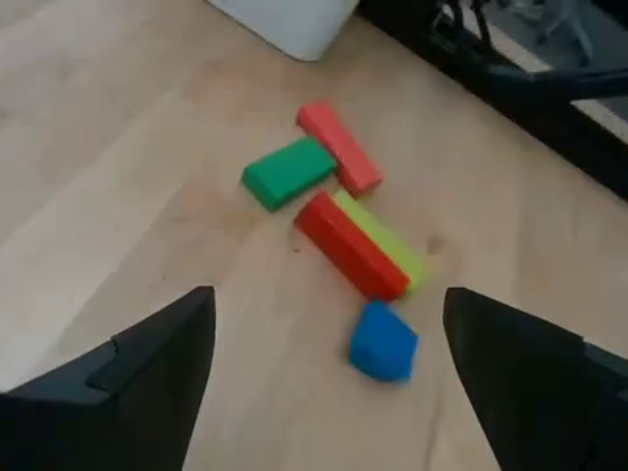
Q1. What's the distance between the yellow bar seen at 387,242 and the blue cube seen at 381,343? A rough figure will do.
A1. 3 inches.

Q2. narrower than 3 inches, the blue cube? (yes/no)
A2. Yes.

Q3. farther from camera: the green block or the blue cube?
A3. The green block.

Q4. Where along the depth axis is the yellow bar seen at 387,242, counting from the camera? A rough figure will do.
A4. 10 inches.

